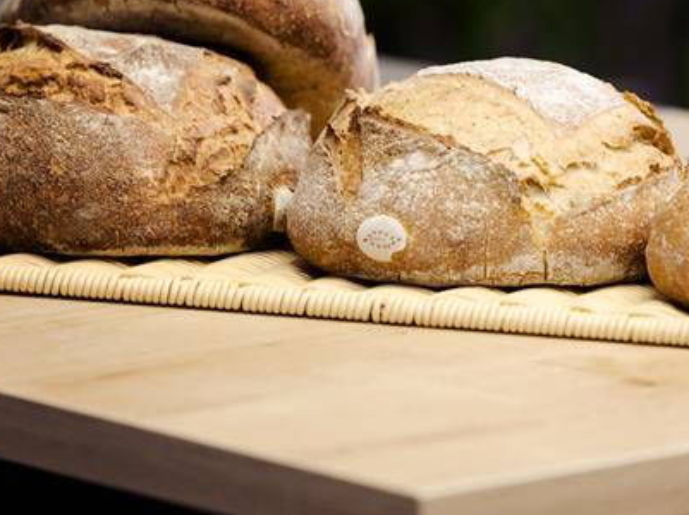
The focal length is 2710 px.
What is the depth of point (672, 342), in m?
1.459
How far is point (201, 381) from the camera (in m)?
1.386
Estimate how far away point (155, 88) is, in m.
1.625
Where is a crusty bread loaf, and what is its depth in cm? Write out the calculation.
Position in the image: (487, 179)
Opposite edges: (294, 196), (679, 165)
Apparent size = sqrt((679 - 294)^2 + (196 - 165)^2) = 386 px
True size: about 22.0 cm
Depth = focal length * true size / apparent size = 2710 * 22.0 / 386 = 154.5 cm
